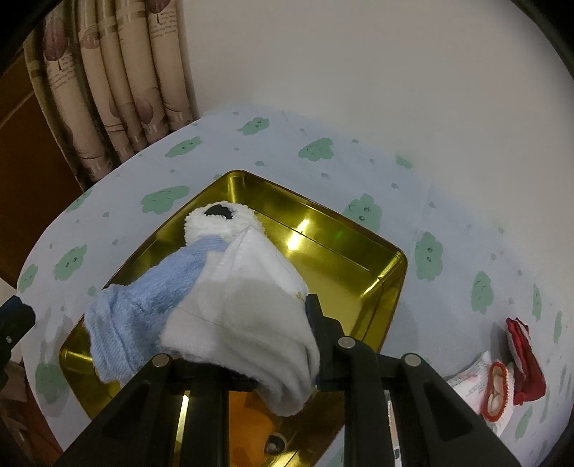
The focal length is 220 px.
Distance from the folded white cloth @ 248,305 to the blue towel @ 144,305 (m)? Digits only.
0.074
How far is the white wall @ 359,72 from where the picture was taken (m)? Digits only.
0.258
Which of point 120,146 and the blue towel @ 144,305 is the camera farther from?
point 120,146
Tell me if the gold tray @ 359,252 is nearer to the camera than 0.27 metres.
Yep.
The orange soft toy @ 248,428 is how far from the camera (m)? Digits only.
0.090
